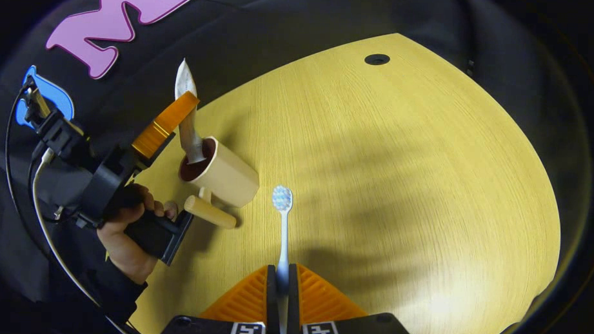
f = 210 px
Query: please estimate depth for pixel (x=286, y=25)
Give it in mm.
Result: The depth is 367 mm.
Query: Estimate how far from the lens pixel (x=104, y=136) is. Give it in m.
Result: Its depth is about 0.489 m.
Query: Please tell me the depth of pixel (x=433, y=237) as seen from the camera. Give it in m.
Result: About 0.177 m.
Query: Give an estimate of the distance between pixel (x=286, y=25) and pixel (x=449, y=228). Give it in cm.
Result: Estimated: 51.4 cm.
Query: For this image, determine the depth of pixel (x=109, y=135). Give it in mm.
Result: Looks like 497 mm.
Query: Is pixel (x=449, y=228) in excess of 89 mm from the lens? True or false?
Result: True.
